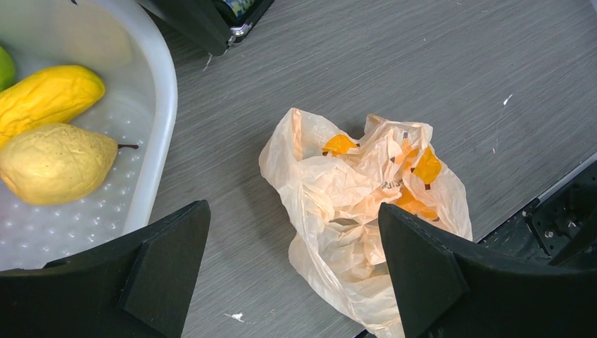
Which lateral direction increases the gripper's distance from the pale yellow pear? right
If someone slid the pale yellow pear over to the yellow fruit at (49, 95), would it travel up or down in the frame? up
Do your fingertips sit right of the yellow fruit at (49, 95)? yes
